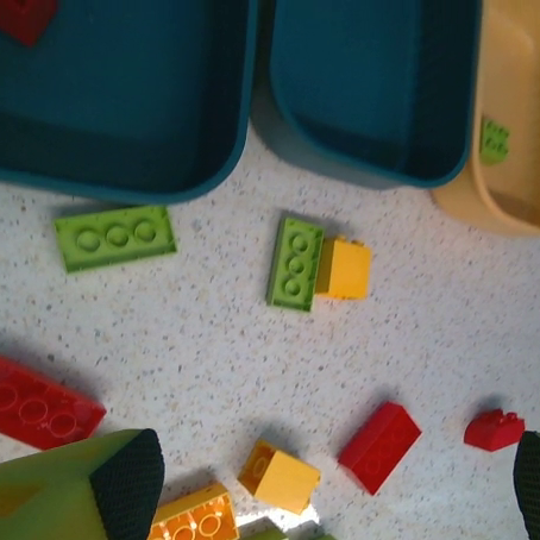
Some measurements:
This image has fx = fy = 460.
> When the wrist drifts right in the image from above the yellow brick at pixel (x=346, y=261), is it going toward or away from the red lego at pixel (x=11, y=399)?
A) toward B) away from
B)
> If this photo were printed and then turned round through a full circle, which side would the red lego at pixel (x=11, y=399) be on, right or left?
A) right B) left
B)
